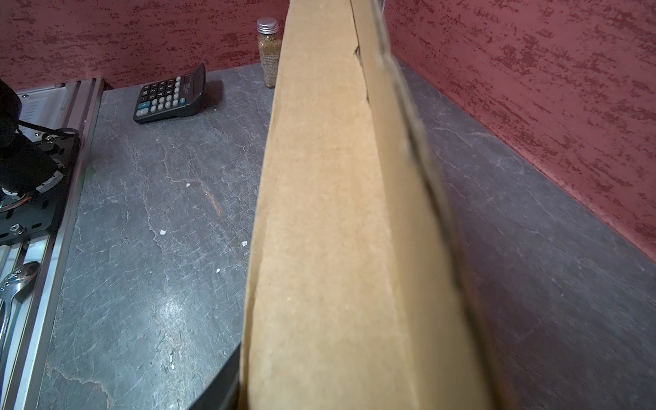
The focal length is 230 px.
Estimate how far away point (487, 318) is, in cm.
26.5
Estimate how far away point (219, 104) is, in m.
0.49
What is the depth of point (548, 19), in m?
0.35
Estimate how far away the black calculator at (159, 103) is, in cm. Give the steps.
Physical span ~ 14.4 cm
Edge pixels: (133, 114), (204, 86)
Span in the image = sqrt((204 - 133)**2 + (114 - 86)**2) = 76 px
Distance = focal length * physical span / span in the image = 230 * 14.4 / 76 = 43.6 cm
